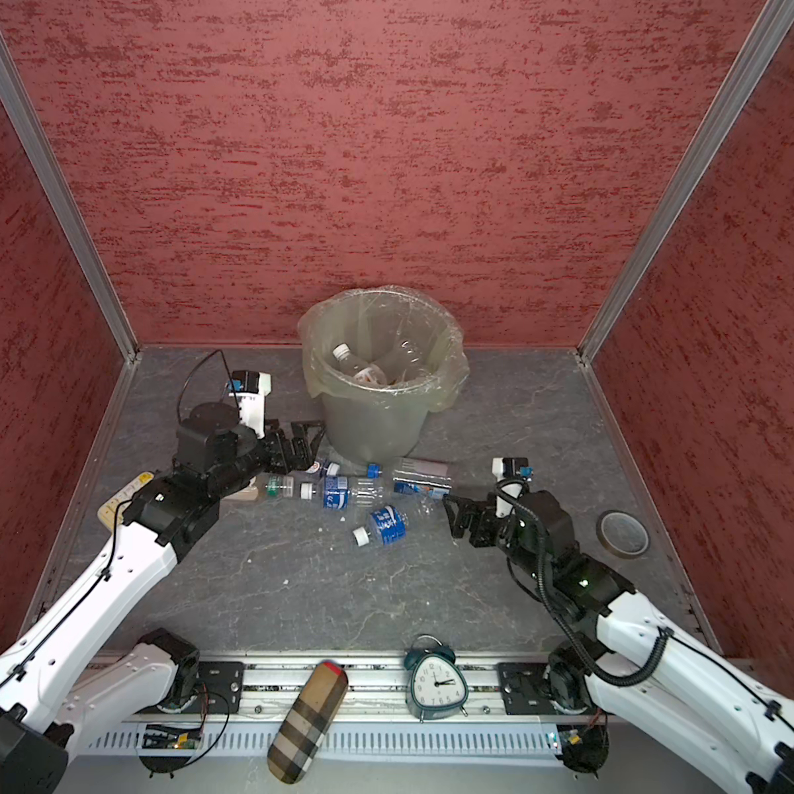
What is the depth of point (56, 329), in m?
0.963
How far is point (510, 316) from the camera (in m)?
1.189
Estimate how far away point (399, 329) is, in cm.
99.5
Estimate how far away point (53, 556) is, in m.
0.955
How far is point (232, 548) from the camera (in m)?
0.911
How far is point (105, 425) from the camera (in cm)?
115.5
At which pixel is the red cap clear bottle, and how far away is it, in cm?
(405, 360), 96.5 cm
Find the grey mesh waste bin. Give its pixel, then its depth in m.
(379, 362), 1.030 m
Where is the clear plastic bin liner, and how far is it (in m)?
(380, 337), 1.014 m
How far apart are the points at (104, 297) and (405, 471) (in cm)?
80.3
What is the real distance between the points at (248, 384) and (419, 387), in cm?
29.2
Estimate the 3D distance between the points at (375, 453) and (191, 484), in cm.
50.6
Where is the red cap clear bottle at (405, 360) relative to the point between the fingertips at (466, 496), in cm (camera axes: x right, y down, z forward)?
-8.9, -24.7, 13.0
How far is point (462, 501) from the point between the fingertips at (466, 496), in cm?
10.2
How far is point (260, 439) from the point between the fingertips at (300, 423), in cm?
10.8
